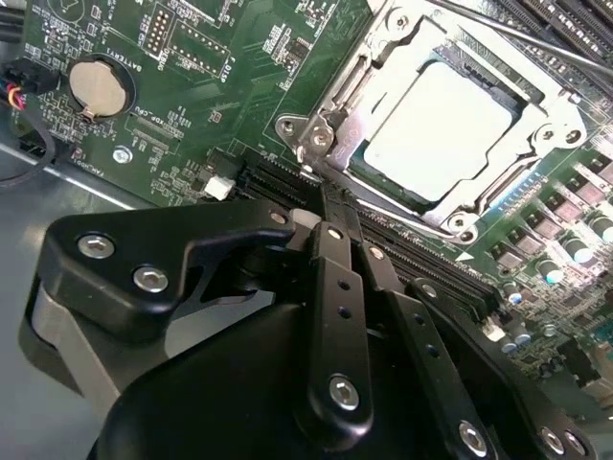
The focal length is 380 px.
Q1. Along the viewing direction, how far away is the cpu cover located at (338, 113), in centimetres? No need to be exact.
A1. Its depth is about 14 centimeters.

Q2. Of pixel (186, 238) and pixel (482, 336), which one is farther from the camera?
A2. Probably pixel (482, 336).

Q3. Depth order question: does pixel (106, 229) come after pixel (102, 83) going away from the camera?
A3. no

Q4. Which has more distance from the camera: pixel (306, 26) or pixel (315, 268)?
A4. pixel (306, 26)

Q5. How far away from the viewer does pixel (356, 292) sit, in centimetres? No need to be exact.
A5. It's roughly 9 centimeters from the lens.

Q6. Say how far pixel (356, 292) is from the cpu cover located at (338, 113). Give it in centimetres. No need to be exact.
A6. Around 7 centimeters, point to point.

Q7. Please determine how far apart pixel (186, 238) and pixel (315, 268) are. Give it in centimetres. No need to be exact.
A7. roughly 3 centimeters

